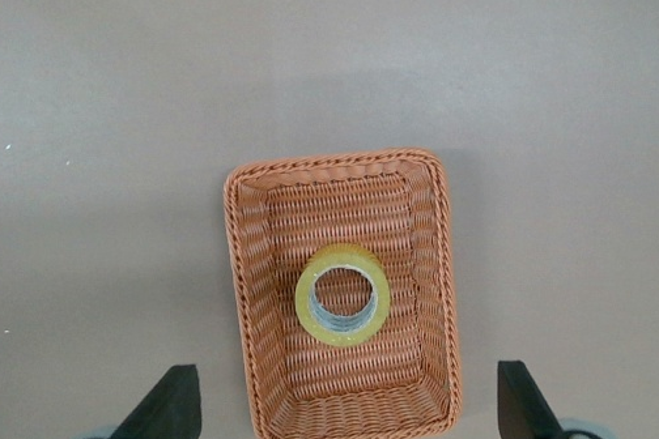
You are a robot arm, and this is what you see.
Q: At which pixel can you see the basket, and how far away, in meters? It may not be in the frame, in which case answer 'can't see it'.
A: (242, 305), 0.564 metres
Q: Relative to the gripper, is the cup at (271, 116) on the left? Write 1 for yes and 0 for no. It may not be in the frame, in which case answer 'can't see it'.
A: can't see it
